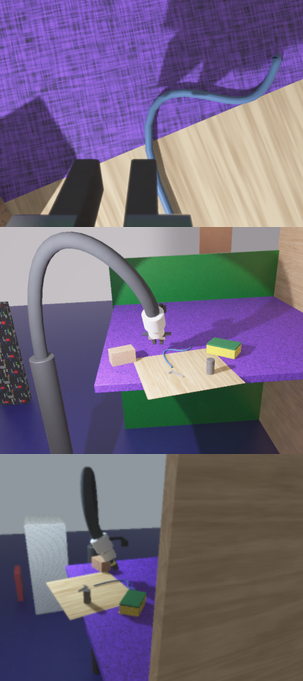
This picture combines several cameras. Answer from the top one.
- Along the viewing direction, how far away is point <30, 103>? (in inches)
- 6.1 inches
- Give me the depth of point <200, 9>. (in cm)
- 16.0 centimetres
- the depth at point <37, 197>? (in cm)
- 15.5 centimetres
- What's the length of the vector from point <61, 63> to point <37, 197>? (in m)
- 0.103 metres
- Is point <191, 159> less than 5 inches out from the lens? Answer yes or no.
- no
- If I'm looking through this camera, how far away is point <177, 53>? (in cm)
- 15.9 centimetres
